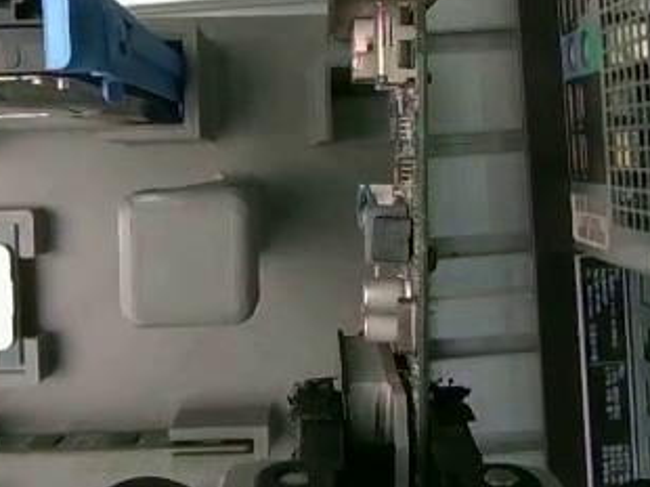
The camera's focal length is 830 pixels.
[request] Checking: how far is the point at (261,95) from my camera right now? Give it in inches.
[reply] approx. 12.2 inches
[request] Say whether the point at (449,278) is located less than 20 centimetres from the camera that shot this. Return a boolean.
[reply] false
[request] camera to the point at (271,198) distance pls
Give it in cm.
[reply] approx. 31.3 centimetres
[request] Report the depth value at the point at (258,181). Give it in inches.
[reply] approx. 12.3 inches
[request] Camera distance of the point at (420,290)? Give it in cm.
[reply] approx. 14.7 centimetres
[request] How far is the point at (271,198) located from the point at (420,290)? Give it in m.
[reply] approx. 0.172 metres
